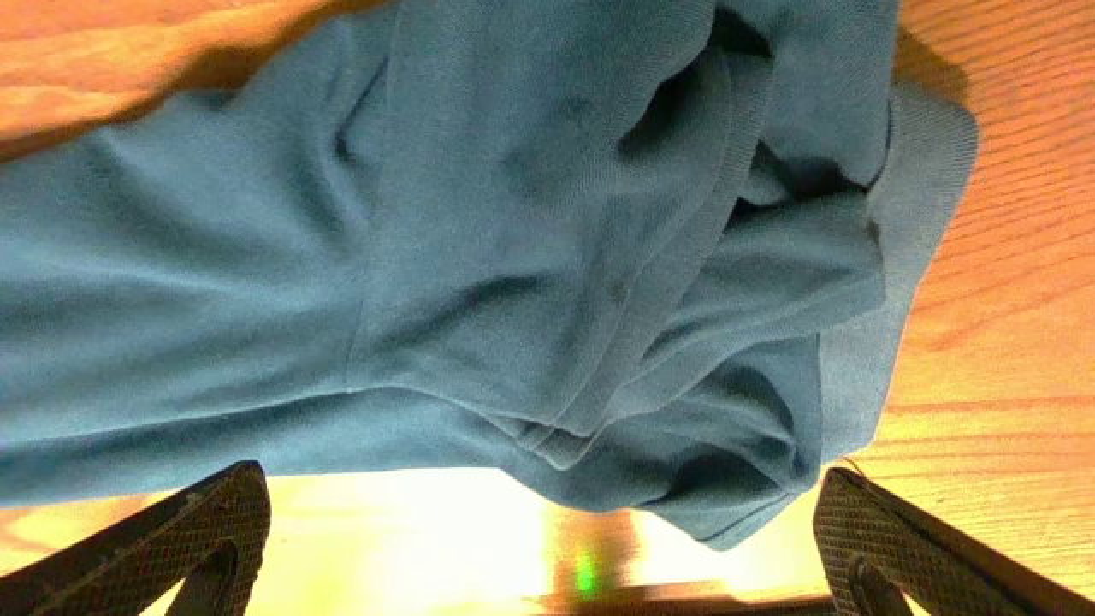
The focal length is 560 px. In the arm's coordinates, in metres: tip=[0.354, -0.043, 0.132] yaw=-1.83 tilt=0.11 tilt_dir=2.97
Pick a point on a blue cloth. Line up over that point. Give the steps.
Blue cloth: at (531, 245)
Where the gripper would land: (541, 230)
Error right in the image ~ -0.005 m
Error up in the image ~ -0.006 m
Image right, in the arm's axes = (cos(yaw), sin(yaw)) = (cos(-1.83), sin(-1.83)) = (-0.256, -0.967)
Image up, in the arm's axes = (-sin(yaw), cos(yaw)) = (0.967, -0.256)
Move = error right * image right + error up * image up = -0.005 * (-0.256, -0.967) + (-0.006) * (0.967, -0.256) = (-0.005, 0.006) m
Target = tip + move = (0.354, -0.043) + (-0.005, 0.006) = (0.349, -0.037) m
Length of the move = sqrt((-0.005)**2 + 0.006**2) = 0.008 m
Lined up before the move (within 0.02 m)? 0.008 < 0.02, so yes
